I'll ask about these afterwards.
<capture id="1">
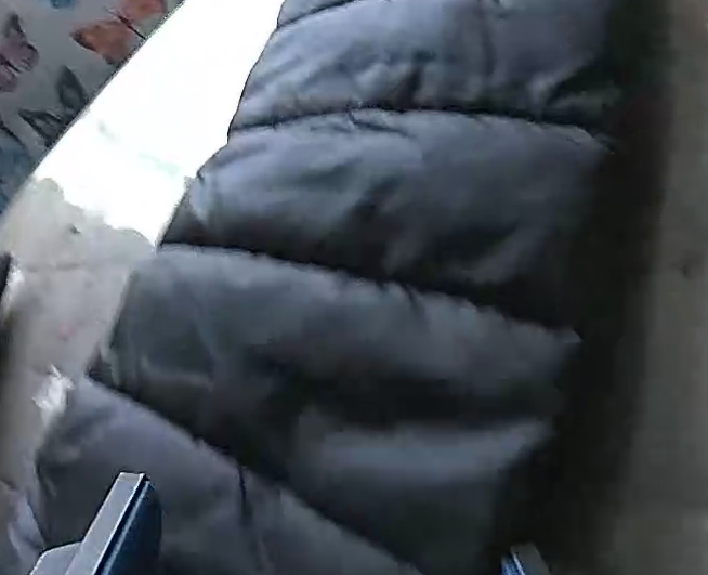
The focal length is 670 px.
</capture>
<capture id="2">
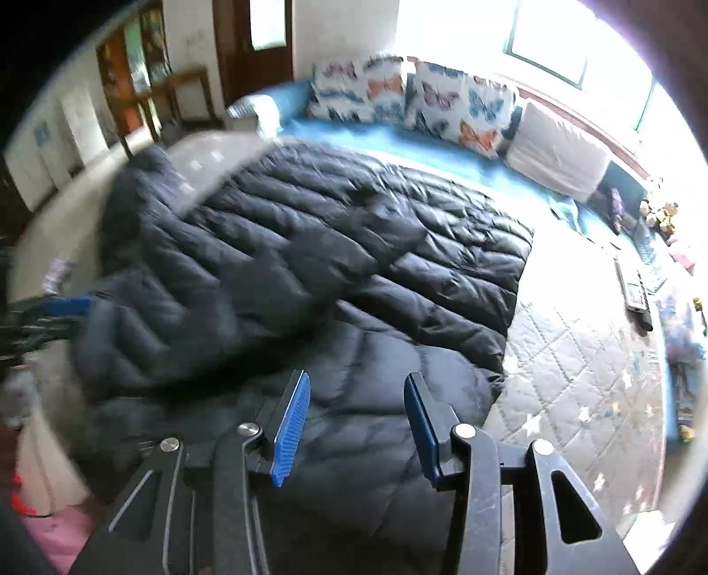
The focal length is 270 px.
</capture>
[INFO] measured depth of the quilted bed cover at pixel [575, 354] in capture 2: 238 millimeters
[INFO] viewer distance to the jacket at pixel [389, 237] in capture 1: 123 millimeters
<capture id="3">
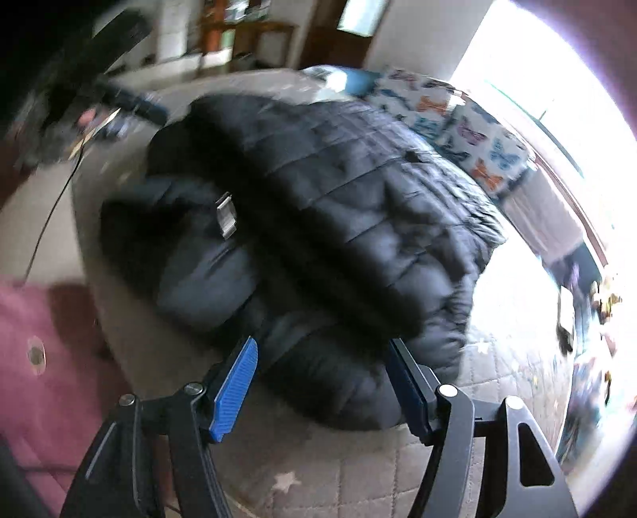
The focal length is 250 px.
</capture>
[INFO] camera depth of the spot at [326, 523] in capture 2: 121 millimeters
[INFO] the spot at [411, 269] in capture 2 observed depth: 254 millimeters
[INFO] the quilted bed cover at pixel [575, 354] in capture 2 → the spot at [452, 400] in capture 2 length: 205 millimeters
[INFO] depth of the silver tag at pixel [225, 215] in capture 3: 166 millimeters
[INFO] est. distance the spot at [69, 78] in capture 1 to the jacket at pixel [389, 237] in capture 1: 1360 millimeters
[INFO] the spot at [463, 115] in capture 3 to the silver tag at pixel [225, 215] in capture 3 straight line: 1577 millimeters
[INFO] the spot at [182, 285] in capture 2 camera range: 209 millimeters
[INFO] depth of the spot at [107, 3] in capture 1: 1202 millimeters
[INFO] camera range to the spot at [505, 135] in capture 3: 933 millimeters
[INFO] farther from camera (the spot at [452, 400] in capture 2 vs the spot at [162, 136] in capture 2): The spot at [162, 136] in capture 2
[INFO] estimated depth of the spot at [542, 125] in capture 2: 871 millimeters
